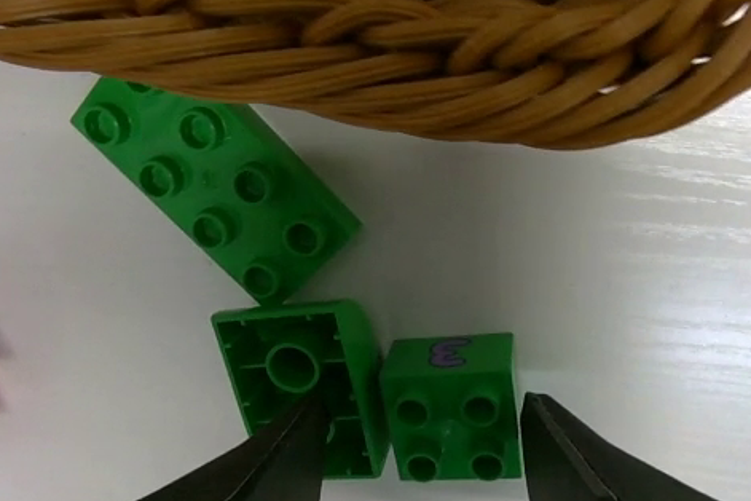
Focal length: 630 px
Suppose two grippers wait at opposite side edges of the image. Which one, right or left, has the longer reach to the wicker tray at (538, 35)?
left
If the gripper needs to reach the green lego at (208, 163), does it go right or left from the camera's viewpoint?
left
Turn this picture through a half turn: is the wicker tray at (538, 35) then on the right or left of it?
left
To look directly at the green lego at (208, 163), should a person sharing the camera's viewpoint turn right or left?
left
